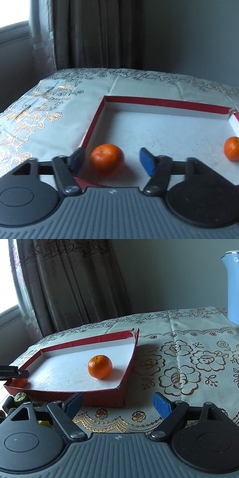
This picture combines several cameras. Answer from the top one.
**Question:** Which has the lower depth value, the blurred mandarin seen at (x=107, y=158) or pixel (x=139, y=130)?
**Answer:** The blurred mandarin seen at (x=107, y=158) is closest.

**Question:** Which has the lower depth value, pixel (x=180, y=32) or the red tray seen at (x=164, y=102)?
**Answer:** The red tray seen at (x=164, y=102) is closest.

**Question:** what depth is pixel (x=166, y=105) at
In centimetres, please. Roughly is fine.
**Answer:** It's roughly 27 cm from the lens.

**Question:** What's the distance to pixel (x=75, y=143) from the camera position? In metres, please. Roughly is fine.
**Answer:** 0.22 m or so.

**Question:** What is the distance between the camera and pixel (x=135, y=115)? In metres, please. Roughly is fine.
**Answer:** Close to 0.28 m.

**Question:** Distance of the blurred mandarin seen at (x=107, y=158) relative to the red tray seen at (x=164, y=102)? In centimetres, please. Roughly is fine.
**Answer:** Just about 18 cm.

